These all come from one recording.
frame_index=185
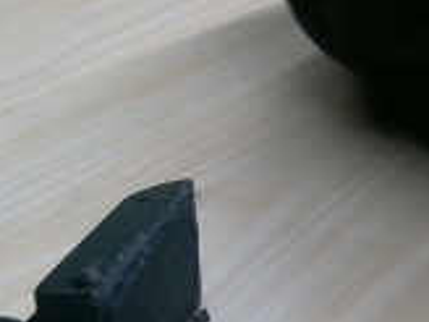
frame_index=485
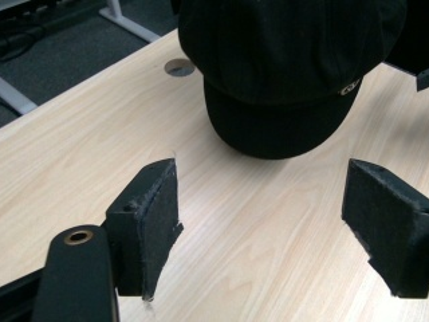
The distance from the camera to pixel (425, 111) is forty-three centimetres.
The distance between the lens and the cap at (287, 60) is twenty-two centimetres.
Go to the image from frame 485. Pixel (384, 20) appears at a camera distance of twenty-two centimetres.
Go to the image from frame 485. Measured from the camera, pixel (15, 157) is thirty-seven centimetres away.
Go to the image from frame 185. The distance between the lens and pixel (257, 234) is twenty centimetres.
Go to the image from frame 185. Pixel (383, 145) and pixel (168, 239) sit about sixteen centimetres from each other.
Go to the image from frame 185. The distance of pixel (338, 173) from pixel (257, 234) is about four centimetres.
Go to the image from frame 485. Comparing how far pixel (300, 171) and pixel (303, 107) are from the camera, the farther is pixel (300, 171).
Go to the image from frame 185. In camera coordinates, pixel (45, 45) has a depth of twenty-nine centimetres.
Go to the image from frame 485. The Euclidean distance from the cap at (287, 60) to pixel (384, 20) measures nine centimetres.
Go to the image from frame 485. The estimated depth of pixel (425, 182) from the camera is thirty-five centimetres.
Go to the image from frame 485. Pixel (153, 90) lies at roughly forty-five centimetres from the camera.
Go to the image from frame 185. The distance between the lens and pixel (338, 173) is twenty-two centimetres.
